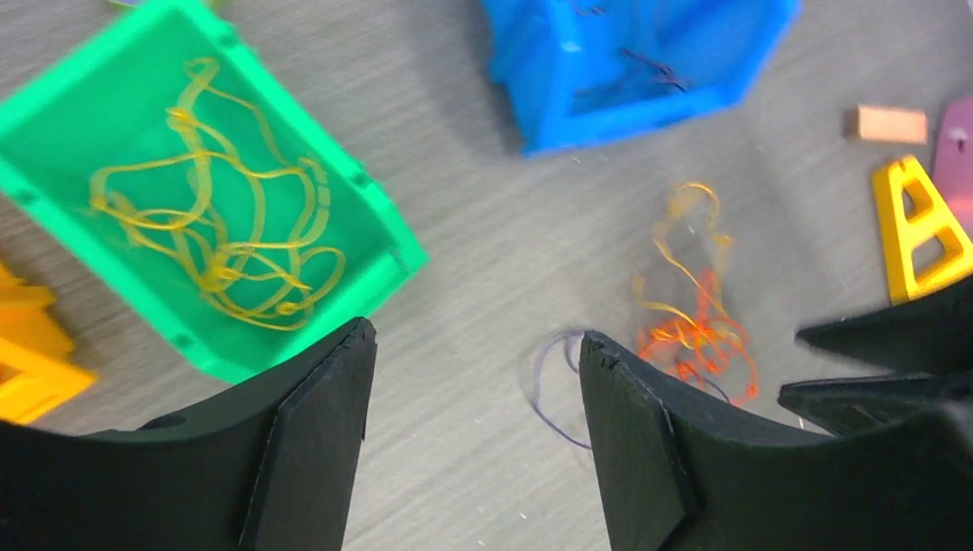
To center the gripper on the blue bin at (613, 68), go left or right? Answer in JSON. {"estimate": "right"}
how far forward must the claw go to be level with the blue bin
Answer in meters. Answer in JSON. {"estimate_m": 0.271}
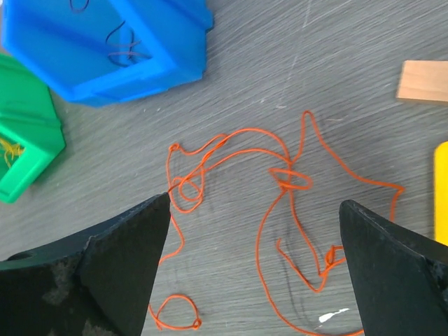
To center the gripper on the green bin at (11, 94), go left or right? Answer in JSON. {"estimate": "left"}
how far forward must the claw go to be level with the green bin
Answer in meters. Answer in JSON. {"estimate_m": 0.224}
